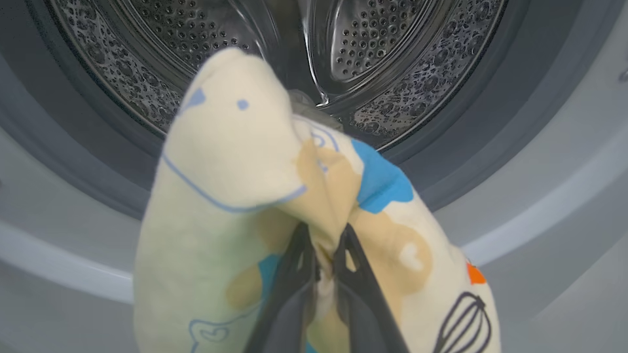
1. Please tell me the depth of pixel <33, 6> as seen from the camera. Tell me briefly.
Pixel <33, 6> has a depth from the camera of 15.3 centimeters.
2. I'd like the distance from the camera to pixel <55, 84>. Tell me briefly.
Along the camera's viewing axis, pixel <55, 84> is 17.0 centimeters out.
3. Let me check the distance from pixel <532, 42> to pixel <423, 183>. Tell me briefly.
The 3D distance between pixel <532, 42> and pixel <423, 183> comes to 10.9 centimeters.
